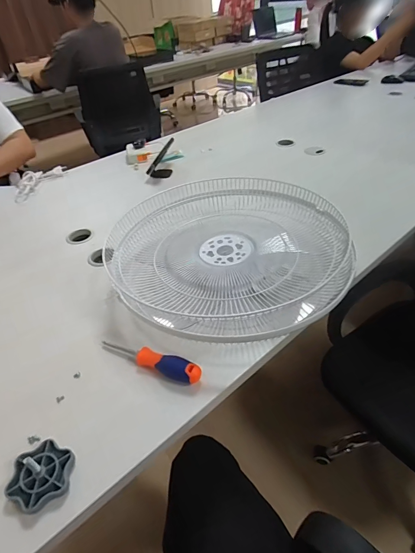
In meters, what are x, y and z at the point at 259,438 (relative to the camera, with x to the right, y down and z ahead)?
(0.187, 0.578, 1.214)

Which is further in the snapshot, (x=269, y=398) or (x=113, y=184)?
(x=269, y=398)

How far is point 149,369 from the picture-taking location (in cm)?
53.5

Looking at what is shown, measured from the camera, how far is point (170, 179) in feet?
3.60

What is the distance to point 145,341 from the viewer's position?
579mm

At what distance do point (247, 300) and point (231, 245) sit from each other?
0.12 m

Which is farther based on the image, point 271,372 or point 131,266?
point 271,372

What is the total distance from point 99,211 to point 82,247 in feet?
0.70

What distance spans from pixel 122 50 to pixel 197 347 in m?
2.42

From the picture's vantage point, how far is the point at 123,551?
965 millimetres

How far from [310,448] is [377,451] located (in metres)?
0.21

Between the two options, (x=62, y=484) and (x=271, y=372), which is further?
(x=271, y=372)

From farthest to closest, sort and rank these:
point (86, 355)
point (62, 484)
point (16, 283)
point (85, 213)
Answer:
point (85, 213), point (16, 283), point (86, 355), point (62, 484)

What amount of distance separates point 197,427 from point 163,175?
912 millimetres

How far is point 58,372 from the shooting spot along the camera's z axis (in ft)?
1.80

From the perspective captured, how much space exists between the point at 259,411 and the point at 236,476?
64.9 centimetres

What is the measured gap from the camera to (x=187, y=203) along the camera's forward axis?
80.7 cm

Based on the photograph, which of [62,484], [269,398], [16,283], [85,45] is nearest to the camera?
[62,484]

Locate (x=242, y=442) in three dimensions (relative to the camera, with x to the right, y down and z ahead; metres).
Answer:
(0.125, 0.596, 1.215)

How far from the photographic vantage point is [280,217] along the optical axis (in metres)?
0.80

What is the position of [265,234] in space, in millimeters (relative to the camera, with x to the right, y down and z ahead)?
(124, -89, 722)

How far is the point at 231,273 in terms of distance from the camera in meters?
0.64

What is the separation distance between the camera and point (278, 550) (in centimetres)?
50.4
